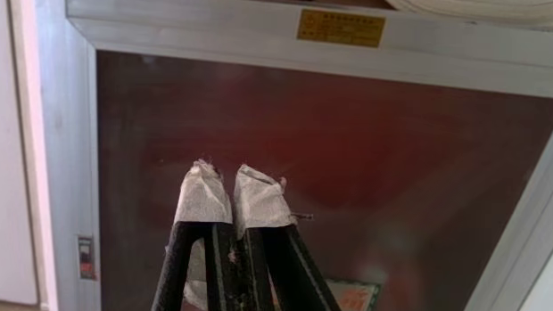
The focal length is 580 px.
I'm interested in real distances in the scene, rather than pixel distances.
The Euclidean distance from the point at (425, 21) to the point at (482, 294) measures 435 millimeters.
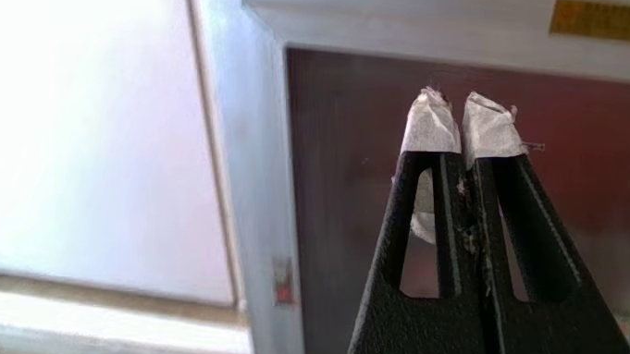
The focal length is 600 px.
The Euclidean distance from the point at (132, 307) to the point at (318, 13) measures 904 millimeters.
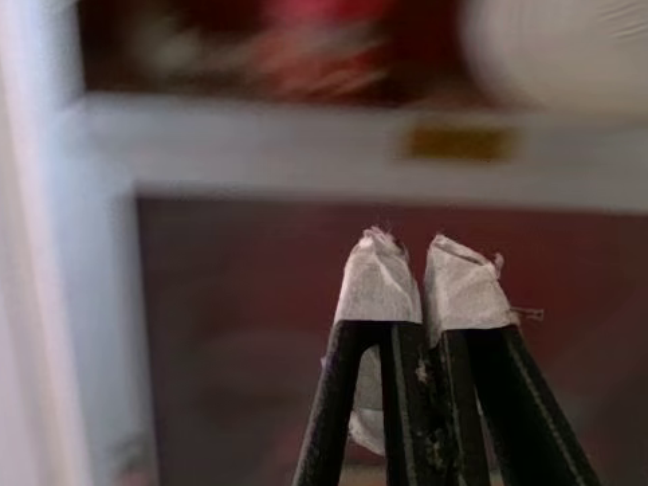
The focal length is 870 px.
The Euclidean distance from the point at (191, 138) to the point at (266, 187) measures 74 millimeters.
